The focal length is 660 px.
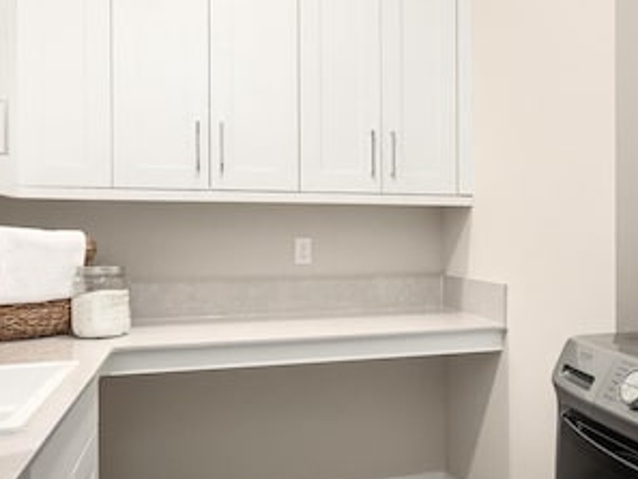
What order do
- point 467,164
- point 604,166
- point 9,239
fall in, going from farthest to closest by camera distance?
point 467,164 → point 9,239 → point 604,166

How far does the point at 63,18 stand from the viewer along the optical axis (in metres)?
2.49

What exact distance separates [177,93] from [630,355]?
190 cm

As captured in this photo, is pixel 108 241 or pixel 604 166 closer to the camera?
pixel 604 166

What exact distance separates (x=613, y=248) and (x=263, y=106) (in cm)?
146

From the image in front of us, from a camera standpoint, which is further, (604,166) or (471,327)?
(471,327)

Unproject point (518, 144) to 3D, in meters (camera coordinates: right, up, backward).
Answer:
(0.72, 0.34, -2.27)

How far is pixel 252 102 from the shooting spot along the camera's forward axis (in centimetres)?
261

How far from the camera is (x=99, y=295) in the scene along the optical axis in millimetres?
2376

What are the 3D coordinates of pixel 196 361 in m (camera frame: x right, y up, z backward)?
(-0.39, -0.41, -2.34)

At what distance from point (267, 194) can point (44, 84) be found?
83cm

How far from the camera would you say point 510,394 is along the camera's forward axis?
2.33 m

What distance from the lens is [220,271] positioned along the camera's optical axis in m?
2.86

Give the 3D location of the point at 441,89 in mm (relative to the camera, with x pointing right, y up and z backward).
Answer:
(518, 626, -2701)

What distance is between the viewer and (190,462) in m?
2.84

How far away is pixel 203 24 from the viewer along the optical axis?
2583 millimetres

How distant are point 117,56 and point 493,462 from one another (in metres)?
2.05

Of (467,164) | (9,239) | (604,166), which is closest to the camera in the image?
(604,166)

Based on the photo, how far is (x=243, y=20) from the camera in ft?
8.55

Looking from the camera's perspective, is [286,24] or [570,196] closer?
[570,196]

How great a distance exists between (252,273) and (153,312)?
0.41 metres

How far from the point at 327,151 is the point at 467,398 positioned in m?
1.19

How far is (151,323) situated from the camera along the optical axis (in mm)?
2769
